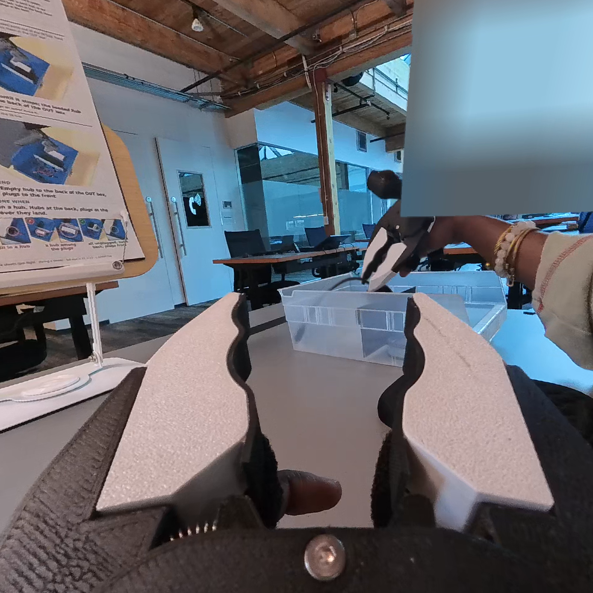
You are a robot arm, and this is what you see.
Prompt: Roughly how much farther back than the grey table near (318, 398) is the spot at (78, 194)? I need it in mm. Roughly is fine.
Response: 137 millimetres farther.

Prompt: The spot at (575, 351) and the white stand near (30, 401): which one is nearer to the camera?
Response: Going with the spot at (575, 351).

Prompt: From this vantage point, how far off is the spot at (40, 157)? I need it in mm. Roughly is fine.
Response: It's roughly 494 millimetres from the lens.

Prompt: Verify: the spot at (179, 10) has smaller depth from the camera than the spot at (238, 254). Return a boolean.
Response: False

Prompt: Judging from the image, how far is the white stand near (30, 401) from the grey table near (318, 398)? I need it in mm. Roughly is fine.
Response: Looks like 367 millimetres.

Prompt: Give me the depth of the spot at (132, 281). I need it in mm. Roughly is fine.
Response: The camera is 4862 millimetres from the spot at (132, 281).

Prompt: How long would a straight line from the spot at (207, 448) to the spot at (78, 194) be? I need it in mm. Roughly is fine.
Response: About 547 millimetres.

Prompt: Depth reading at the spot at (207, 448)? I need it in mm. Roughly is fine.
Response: It's 69 millimetres away.

